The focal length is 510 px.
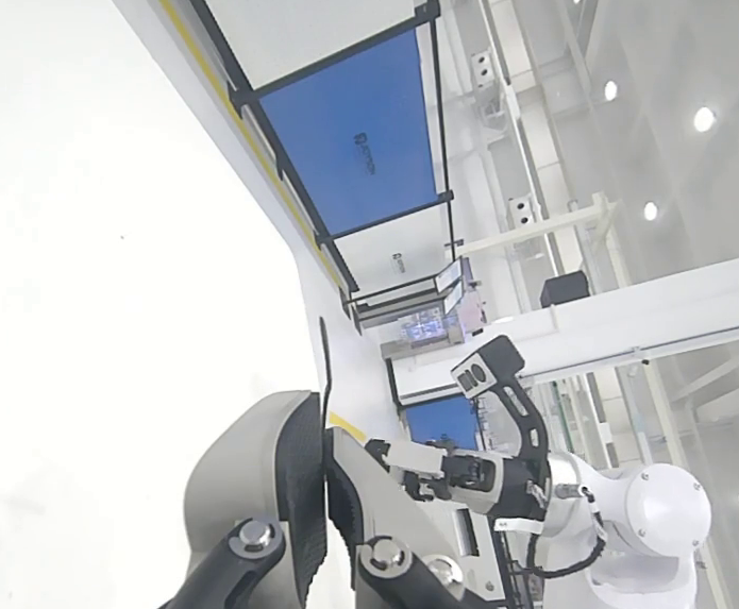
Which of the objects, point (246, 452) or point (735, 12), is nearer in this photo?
point (246, 452)

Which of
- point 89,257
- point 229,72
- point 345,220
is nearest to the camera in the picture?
point 89,257

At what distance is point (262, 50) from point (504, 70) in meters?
2.968

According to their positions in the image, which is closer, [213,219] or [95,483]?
[95,483]

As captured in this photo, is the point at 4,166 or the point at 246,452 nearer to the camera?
the point at 246,452

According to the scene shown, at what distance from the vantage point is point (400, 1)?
2.370 m

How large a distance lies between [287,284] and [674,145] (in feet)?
12.986

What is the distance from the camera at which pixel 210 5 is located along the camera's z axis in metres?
2.225

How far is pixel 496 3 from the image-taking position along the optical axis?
16.514 feet

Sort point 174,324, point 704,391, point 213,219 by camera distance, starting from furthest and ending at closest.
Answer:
point 704,391 > point 213,219 > point 174,324

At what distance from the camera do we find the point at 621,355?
3.002m

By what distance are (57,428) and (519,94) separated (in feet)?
17.492

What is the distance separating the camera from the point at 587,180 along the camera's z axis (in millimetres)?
4769

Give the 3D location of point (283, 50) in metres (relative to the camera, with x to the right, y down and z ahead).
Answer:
(-0.388, -1.097, 2.437)

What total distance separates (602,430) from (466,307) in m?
1.769

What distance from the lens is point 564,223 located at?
4.433 meters

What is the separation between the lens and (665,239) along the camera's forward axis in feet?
13.444

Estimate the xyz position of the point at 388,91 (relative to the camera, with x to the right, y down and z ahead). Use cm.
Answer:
(8.1, -100.8, 271.5)

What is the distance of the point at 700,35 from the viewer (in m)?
3.550

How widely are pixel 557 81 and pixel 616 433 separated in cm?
309.0

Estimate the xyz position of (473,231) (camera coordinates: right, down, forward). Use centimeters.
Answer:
(88.5, -60.1, 465.4)

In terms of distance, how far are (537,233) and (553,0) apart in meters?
2.046

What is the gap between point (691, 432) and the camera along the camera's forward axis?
165.14 inches
